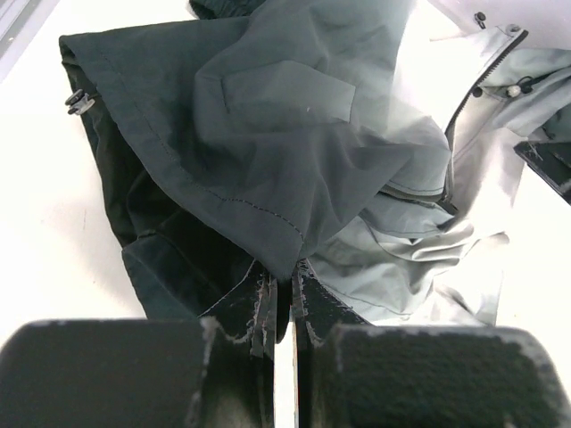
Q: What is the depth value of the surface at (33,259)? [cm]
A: 30.6 cm.
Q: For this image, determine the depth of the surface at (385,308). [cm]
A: 37.2 cm.
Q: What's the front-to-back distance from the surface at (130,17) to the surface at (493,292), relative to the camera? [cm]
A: 7.1 cm.
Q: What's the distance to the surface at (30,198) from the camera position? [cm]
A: 30.9 cm.
